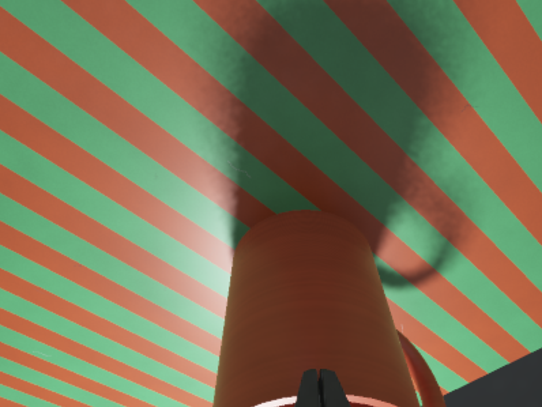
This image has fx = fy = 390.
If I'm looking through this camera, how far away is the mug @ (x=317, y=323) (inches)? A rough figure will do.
5 in
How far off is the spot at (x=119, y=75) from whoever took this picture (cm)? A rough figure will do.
14 cm
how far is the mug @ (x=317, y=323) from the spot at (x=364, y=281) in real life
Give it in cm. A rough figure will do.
3 cm
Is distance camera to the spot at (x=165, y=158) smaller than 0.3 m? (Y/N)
Y
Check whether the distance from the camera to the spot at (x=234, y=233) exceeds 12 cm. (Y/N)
Y
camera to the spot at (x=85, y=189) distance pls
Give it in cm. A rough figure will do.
17 cm
